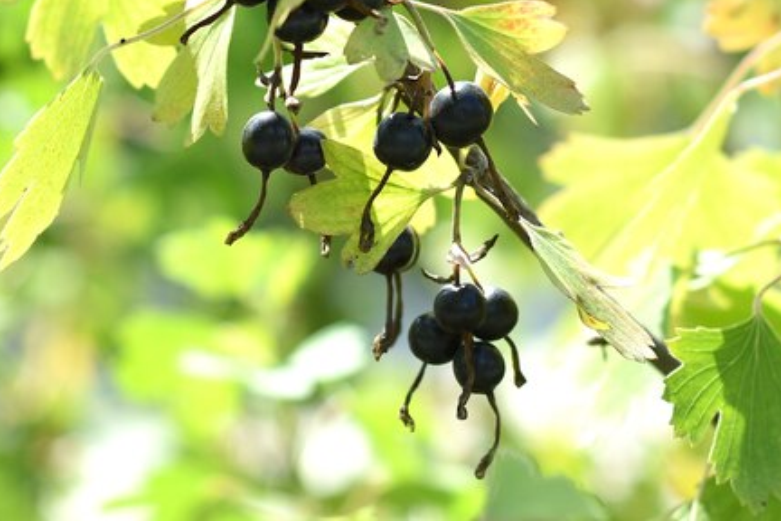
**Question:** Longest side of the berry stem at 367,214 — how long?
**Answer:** 0.013 m

